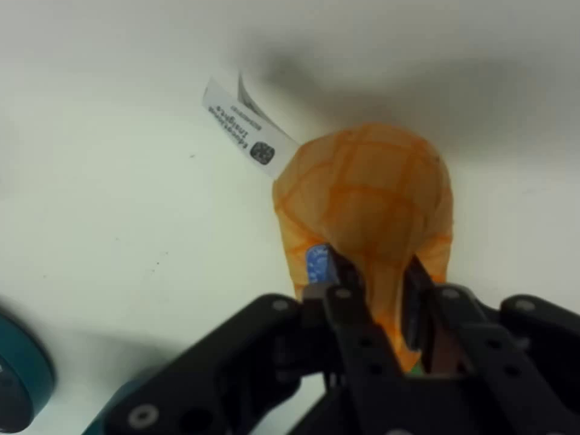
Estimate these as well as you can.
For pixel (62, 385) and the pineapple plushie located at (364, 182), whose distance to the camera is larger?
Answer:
Pixel (62, 385), by depth.
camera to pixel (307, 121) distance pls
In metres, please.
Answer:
About 0.212 metres.
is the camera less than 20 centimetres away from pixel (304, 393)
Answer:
No
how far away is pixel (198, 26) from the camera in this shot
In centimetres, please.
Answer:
It's about 20.6 centimetres away.
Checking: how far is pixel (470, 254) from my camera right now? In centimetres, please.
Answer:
Approximately 22.2 centimetres.
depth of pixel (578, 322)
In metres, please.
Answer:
About 0.113 metres.
